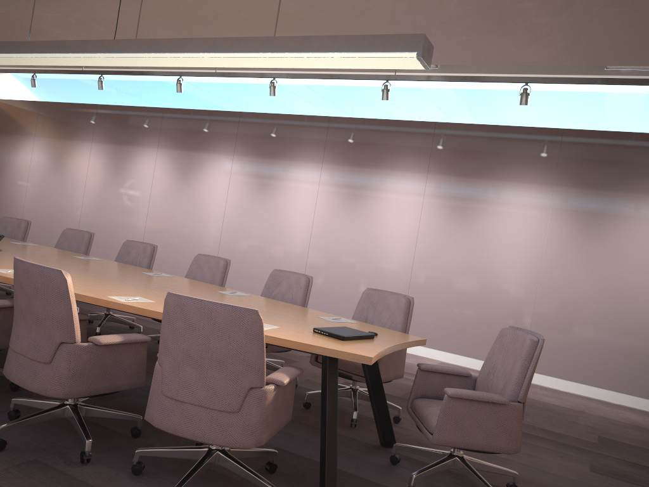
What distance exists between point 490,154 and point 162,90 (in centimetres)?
590

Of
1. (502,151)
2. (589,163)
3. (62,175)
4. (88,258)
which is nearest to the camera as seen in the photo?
(88,258)

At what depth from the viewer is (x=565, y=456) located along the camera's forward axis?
13.5 ft

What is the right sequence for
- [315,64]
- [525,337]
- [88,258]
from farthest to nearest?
[88,258], [315,64], [525,337]

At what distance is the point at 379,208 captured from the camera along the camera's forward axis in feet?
25.0

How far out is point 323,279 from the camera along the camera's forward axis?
26.0ft

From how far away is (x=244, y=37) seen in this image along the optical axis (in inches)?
147

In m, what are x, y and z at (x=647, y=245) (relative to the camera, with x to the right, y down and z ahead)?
(3.58, 0.02, 6.23)

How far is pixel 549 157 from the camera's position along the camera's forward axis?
6.72m

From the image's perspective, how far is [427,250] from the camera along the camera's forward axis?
7300mm

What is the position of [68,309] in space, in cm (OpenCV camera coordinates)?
(-124, 32, 272)

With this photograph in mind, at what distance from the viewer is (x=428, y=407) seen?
10.6 ft

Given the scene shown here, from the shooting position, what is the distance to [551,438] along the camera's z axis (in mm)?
4518

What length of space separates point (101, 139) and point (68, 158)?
0.86 m

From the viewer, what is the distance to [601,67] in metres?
6.55

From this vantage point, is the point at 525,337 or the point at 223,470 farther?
the point at 525,337

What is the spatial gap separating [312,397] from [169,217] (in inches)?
216

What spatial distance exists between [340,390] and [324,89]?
5411 millimetres

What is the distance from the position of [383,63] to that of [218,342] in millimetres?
1967

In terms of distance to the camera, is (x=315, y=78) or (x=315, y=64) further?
(x=315, y=78)

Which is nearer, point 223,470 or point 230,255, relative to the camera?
point 223,470

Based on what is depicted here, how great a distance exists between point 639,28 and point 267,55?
261 centimetres

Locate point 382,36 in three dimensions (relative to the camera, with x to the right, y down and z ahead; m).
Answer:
(0.34, -1.22, 3.31)
